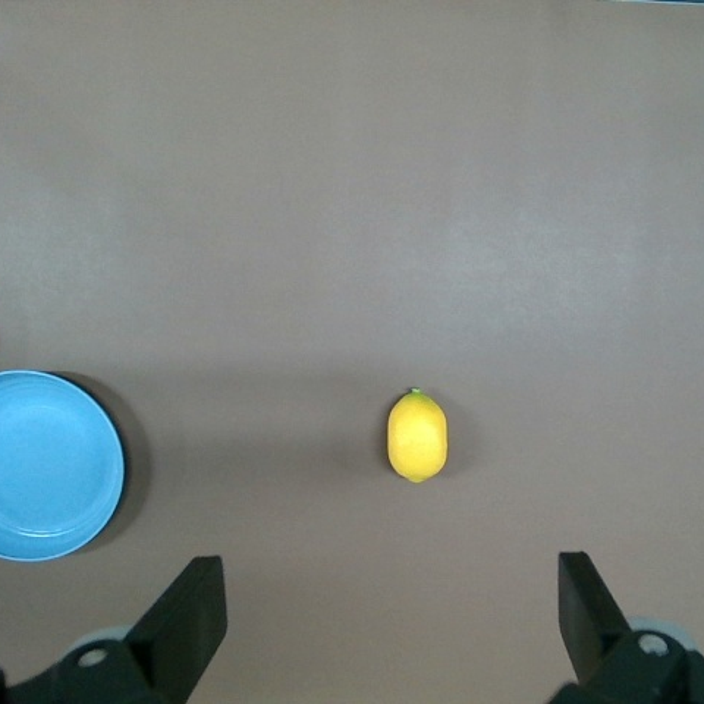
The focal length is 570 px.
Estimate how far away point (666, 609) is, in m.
0.620
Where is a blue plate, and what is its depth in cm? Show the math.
Location: (40, 453)
Opposite edges: (41, 373), (41, 559)
Apparent size = 559 - 373 = 186 px
Physical size ≈ 19.6 cm
Depth = focal length * physical size / apparent size = 570 * 19.6 / 186 = 60.1 cm
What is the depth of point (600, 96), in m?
0.578
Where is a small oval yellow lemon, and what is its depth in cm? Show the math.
Location: (415, 421)
Opposite edges: (417, 389), (417, 481)
Apparent size = 481 - 389 = 92 px
Physical size ≈ 9.2 cm
Depth = focal length * physical size / apparent size = 570 * 9.2 / 92 = 57.0 cm
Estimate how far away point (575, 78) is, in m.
0.576
